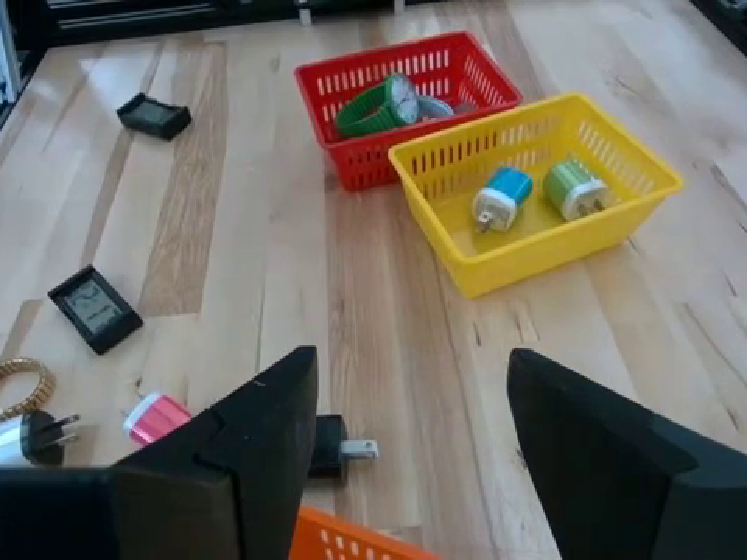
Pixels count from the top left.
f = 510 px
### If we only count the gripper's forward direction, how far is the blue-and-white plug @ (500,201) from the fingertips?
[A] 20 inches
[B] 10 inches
[B] 10 inches

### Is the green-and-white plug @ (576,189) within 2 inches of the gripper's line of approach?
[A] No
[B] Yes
[A] No

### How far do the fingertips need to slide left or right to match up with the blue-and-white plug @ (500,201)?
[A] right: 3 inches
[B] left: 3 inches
[A] right: 3 inches

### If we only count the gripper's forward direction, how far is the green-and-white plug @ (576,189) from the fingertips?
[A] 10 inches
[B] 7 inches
[A] 10 inches

